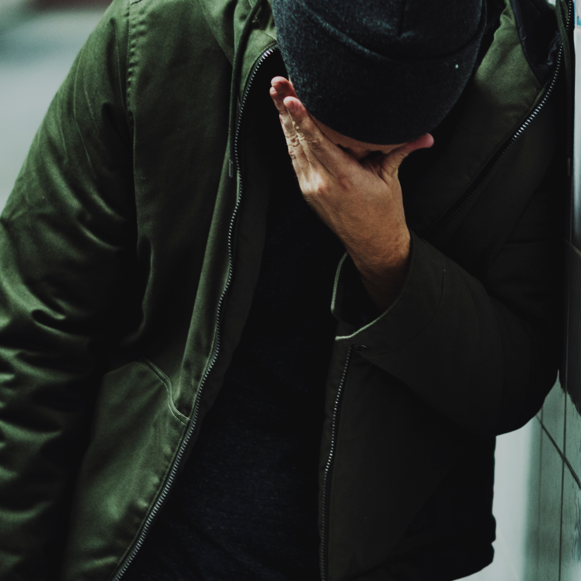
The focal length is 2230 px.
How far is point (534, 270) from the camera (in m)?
2.217
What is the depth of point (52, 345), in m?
2.205
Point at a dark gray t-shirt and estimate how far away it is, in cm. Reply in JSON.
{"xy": [256, 458], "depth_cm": 222.2}
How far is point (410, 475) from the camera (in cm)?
223.3
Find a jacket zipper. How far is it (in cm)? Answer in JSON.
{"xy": [204, 371], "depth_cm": 213.5}
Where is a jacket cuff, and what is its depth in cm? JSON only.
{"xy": [405, 302], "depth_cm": 204.6}
